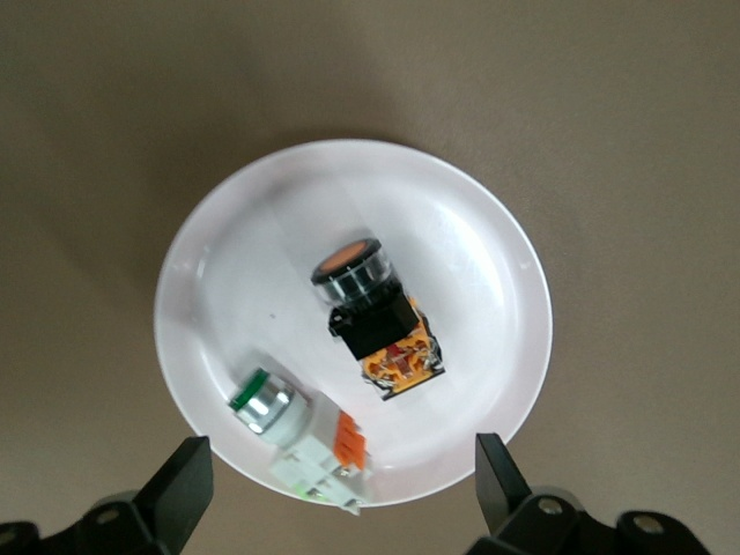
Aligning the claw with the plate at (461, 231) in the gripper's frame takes 52 mm to the right and 76 mm up.
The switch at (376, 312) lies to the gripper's right.
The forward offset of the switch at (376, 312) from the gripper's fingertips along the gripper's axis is 30 mm.
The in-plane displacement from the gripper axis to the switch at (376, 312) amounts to 13 mm to the right and 42 mm up.
